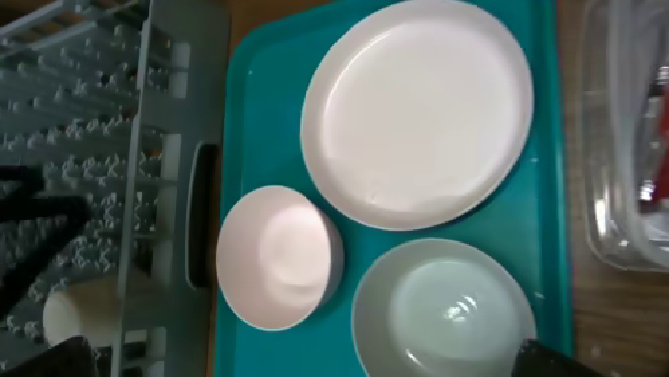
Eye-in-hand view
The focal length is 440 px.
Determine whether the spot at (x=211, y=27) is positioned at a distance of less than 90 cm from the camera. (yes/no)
yes

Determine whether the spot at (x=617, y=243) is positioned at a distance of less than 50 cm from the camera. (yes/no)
yes

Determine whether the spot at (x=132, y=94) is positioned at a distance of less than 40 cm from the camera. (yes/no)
no

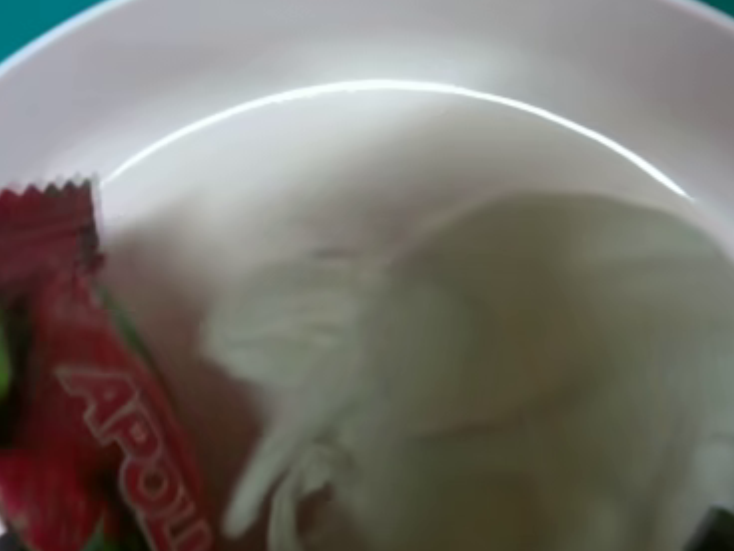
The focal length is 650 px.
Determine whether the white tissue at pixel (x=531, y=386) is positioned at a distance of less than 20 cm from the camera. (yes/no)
yes

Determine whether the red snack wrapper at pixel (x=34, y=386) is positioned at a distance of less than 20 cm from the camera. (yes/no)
yes

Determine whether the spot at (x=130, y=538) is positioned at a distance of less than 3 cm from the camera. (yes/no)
no

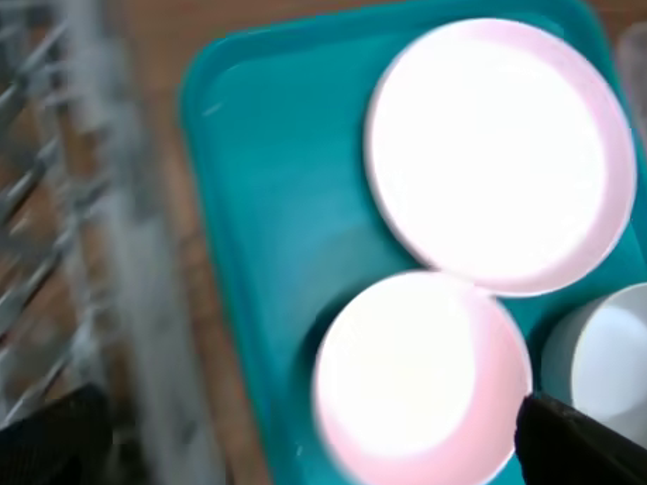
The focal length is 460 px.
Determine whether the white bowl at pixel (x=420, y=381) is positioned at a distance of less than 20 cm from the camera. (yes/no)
no

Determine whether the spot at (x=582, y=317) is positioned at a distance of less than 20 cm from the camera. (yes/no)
no

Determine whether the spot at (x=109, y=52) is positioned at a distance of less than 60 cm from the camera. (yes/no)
yes

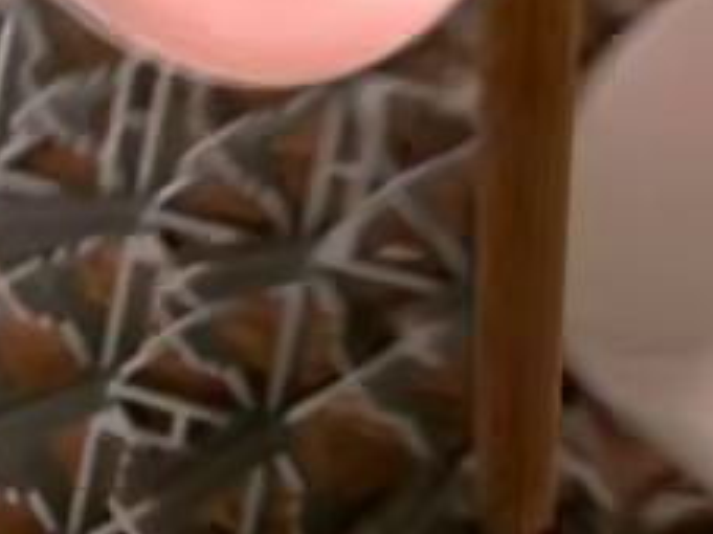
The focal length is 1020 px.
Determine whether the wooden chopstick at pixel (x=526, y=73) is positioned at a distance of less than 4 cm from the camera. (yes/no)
no

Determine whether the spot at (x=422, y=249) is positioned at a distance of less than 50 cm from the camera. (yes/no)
yes

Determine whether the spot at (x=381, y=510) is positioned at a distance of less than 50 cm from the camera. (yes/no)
yes

